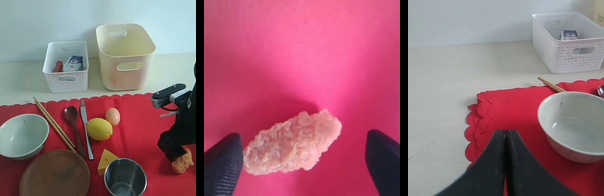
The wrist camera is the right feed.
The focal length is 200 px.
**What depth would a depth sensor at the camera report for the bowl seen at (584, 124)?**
Approximately 13.8 inches.

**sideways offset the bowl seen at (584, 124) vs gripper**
5.3 inches to the right.

